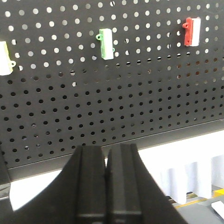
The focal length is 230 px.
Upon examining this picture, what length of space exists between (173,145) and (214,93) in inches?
4.21

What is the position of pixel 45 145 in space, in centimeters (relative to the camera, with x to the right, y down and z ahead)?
(-9.5, 4.8, 32.7)

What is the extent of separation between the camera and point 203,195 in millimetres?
1393

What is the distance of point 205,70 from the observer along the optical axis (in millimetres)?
362

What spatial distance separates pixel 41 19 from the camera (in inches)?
10.70

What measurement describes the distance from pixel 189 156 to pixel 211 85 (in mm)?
119

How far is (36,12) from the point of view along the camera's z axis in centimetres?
26.7

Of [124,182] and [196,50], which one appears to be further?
[196,50]

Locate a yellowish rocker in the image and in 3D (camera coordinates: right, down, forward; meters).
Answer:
(3, 57), at (-0.125, -0.063, 0.260)

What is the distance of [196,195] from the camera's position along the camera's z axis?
1418mm

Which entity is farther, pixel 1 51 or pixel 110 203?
pixel 1 51

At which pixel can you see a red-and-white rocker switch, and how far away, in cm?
(192, 31), 31.5 cm

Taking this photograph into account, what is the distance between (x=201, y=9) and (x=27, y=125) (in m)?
0.290

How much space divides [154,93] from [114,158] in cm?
26.2

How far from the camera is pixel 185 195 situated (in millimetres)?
1361

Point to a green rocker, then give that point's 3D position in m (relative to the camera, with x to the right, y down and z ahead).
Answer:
(106, 43), at (-0.007, -0.086, 0.285)

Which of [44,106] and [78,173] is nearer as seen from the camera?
[78,173]

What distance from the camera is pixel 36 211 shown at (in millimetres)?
65

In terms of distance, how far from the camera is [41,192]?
0.254 ft

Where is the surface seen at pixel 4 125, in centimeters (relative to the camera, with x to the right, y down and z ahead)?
(-14.1, 1.7, 30.1)
